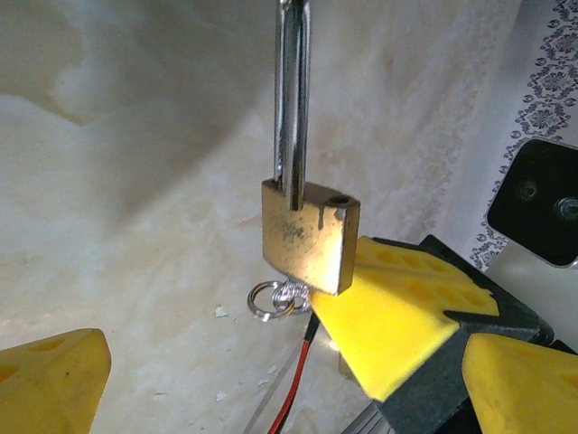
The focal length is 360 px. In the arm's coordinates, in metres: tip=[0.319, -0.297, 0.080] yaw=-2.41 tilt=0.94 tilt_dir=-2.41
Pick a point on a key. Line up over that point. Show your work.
Key: at (293, 291)
Going straight down, the gripper lands at: (141, 267)
Gap right in the image ≈ 0.017 m
Gap up in the image ≈ 0.004 m
Image right, in the arm's axes = (cos(yaw), sin(yaw)) = (cos(-2.41), sin(-2.41)) = (-0.744, -0.668)
Image up, in the arm's axes = (-sin(yaw), cos(yaw)) = (0.668, -0.744)
Move = gap right × image right + gap up × image up = 0.017 × (-0.744, -0.668) + 0.004 × (0.668, -0.744) = (-0.010, -0.014) m
Target = tip + move = (0.319, -0.297) + (-0.010, -0.014) = (0.309, -0.311) m
Length of the move = √((-0.010)² + (-0.014)²) = 0.017 m
Lined up already (within 0.02 m)? 0.017 < 0.02, so yes
